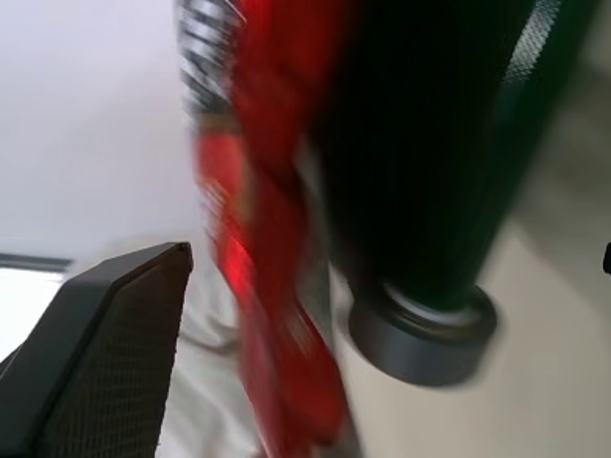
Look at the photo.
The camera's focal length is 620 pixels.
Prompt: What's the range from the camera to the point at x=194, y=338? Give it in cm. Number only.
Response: 78.5

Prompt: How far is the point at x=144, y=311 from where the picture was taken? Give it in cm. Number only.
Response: 8.5

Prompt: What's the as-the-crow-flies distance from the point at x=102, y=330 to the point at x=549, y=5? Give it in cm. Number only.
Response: 8.3

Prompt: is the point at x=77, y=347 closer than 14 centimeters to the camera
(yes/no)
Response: Yes

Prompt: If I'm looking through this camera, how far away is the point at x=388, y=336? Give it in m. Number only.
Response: 0.141

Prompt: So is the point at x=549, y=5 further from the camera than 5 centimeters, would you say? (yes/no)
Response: Yes

